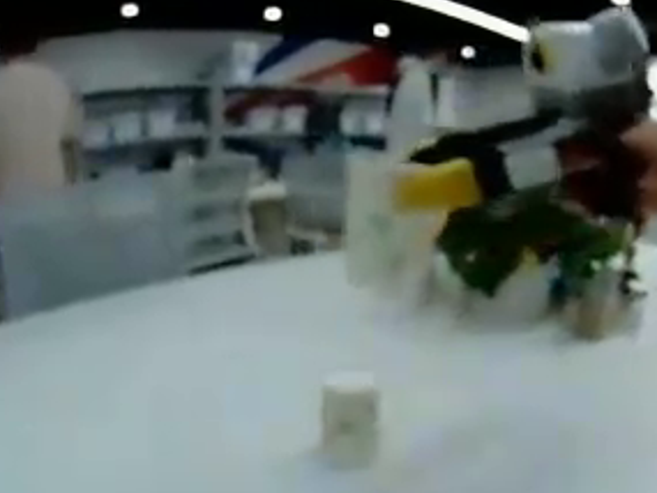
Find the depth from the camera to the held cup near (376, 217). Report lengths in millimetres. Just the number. 312
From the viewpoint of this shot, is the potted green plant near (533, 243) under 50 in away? Yep
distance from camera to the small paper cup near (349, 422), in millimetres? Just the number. 407
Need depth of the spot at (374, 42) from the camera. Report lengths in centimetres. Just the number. 589.6
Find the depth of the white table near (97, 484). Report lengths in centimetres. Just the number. 39.2
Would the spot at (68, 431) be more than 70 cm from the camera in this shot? Nope
